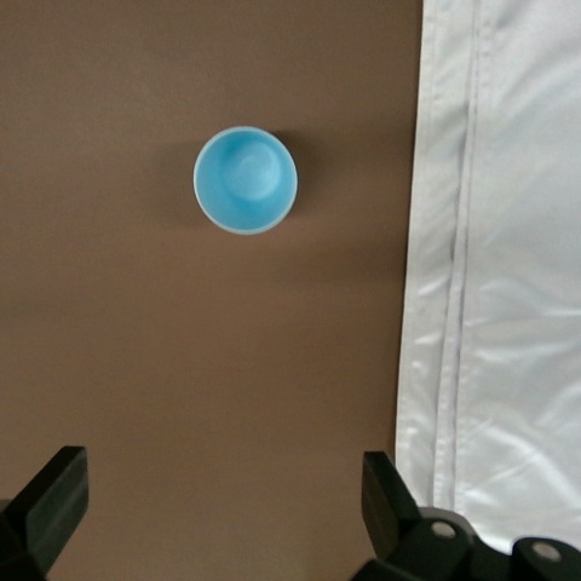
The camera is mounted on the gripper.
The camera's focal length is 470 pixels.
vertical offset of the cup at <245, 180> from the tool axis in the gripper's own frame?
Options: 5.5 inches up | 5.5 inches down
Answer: 5.5 inches up
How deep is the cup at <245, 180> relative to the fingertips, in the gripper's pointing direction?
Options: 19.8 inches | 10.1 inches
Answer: 10.1 inches
